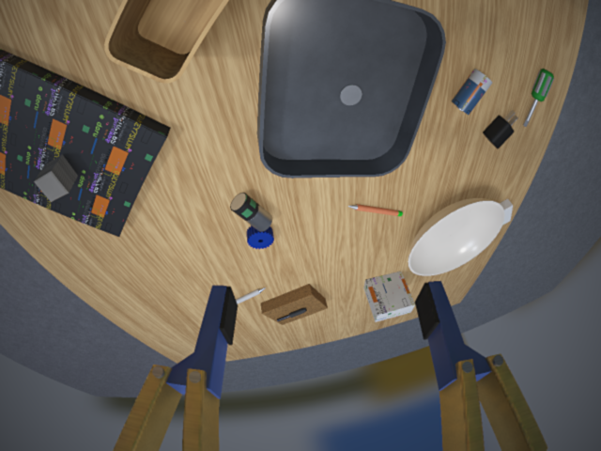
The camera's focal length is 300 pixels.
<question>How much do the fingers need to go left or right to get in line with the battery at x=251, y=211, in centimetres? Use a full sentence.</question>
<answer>The side offset from the fingertips to the battery at x=251, y=211 works out to 7.0 cm to the left.</answer>
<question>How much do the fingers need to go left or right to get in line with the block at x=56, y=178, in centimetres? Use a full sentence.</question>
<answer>The side offset from the fingertips to the block at x=56, y=178 works out to 25.0 cm to the left.</answer>
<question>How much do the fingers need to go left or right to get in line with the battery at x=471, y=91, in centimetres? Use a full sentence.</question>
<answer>The side offset from the fingertips to the battery at x=471, y=91 works out to 17.2 cm to the right.</answer>
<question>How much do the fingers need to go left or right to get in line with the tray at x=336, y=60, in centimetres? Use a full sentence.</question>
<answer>The side offset from the fingertips to the tray at x=336, y=60 works out to 1.9 cm to the right.</answer>
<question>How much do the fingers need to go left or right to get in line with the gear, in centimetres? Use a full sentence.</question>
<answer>The side offset from the fingertips to the gear works out to 6.7 cm to the left.</answer>
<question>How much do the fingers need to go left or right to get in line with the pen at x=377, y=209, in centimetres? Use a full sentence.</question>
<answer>The side offset from the fingertips to the pen at x=377, y=209 works out to 9.2 cm to the right.</answer>
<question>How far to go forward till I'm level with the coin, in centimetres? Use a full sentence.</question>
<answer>Measured along the approach axis, the fingertips are short of the coin by 21.3 cm.</answer>
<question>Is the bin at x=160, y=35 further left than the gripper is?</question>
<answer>Yes</answer>
